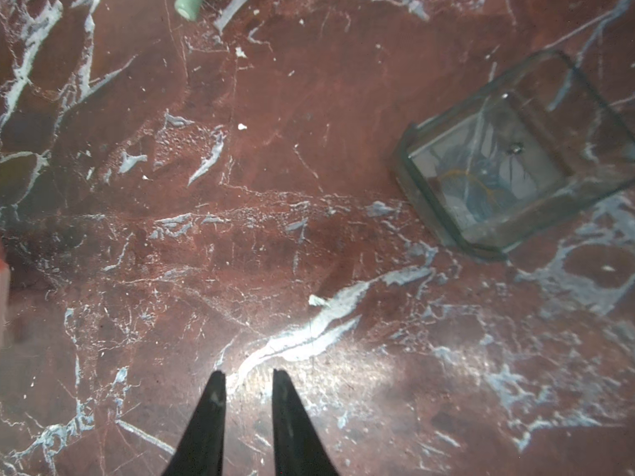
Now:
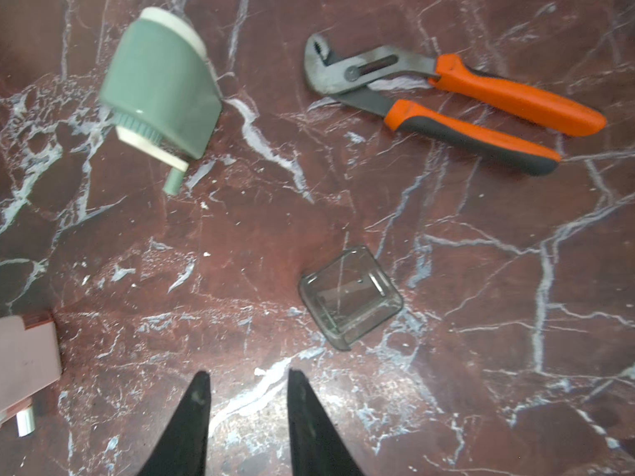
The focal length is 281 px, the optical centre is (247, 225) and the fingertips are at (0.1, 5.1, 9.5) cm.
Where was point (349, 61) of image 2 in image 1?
out of view
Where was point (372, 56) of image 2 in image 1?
out of view
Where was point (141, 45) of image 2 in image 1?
out of view
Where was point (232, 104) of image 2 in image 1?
out of view
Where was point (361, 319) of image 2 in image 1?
[510, 219]
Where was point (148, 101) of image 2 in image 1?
out of view
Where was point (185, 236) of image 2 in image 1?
[212, 103]
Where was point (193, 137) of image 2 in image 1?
out of view
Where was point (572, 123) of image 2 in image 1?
out of view
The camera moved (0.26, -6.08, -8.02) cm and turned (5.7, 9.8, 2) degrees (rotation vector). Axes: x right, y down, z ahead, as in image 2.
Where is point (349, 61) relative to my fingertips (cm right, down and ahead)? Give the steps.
Match in image 1: out of view, so can't triangulate
Estimated depth ≈ 21.8 cm
Right of the camera ≈ 8.0 cm
Down from the camera ≈ -11.9 cm
Offset = (right, down, depth) - fingertips = (8.0, -11.9, 21.8) - (0.1, 5.1, 9.5) = (7.9, -17.0, 12.3) cm
If I closed now, would that point be between the fingertips? no
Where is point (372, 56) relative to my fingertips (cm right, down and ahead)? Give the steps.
Match in image 1: out of view, so can't triangulate
Estimated depth ≈ 21.5 cm
Right of the camera ≈ 9.6 cm
Down from the camera ≈ -12.1 cm
Offset = (right, down, depth) - fingertips = (9.6, -12.1, 21.5) - (0.1, 5.1, 9.5) = (9.5, -17.2, 12.0) cm
If I closed now, would that point be between the fingertips? no
